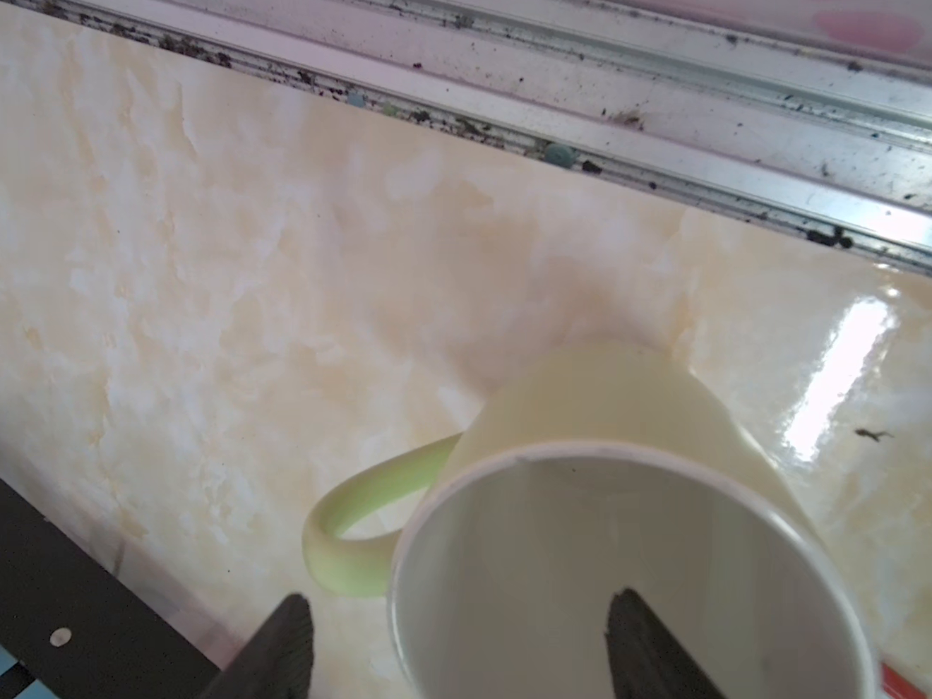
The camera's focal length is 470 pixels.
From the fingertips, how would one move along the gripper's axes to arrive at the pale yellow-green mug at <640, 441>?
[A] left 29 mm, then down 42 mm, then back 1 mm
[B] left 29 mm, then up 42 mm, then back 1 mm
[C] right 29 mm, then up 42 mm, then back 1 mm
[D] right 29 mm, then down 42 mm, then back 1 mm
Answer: C
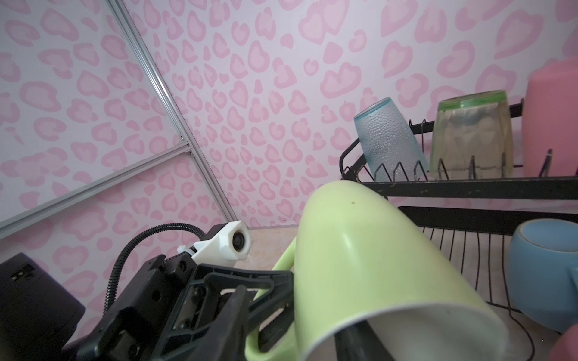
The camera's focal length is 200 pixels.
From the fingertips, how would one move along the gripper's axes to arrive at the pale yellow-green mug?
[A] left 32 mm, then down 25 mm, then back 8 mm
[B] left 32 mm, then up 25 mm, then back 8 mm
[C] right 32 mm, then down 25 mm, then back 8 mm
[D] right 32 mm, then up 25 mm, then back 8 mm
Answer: D
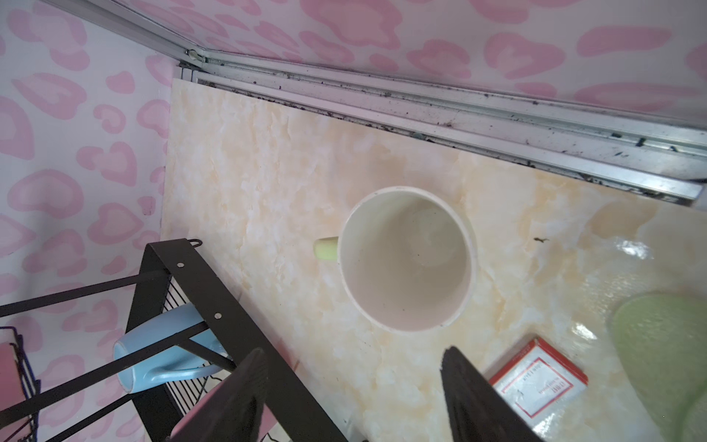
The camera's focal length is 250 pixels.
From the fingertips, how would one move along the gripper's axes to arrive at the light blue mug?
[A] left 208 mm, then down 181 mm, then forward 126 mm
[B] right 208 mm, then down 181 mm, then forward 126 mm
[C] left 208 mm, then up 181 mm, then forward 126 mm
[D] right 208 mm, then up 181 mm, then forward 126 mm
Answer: A
